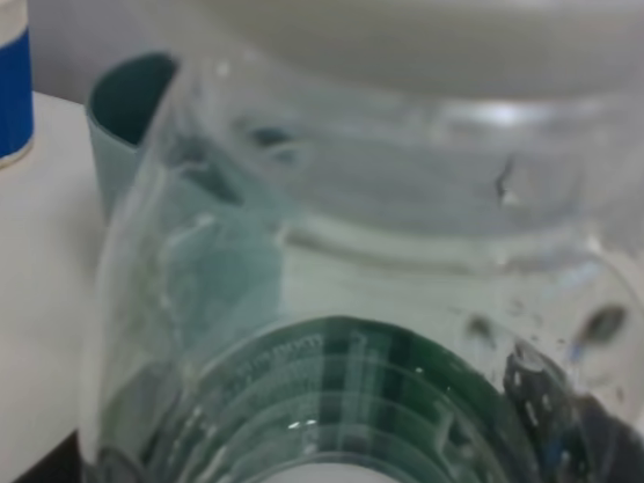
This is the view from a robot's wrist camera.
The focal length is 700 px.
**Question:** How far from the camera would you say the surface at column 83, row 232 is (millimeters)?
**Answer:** 328 mm

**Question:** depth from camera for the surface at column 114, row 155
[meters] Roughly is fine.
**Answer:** 0.24 m

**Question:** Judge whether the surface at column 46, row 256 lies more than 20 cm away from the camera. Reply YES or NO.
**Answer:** YES

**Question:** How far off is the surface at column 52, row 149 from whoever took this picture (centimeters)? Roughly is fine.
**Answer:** 37 cm

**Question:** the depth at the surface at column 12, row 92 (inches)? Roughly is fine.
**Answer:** 13 in

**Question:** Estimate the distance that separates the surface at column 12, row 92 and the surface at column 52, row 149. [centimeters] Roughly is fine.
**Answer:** 4 cm

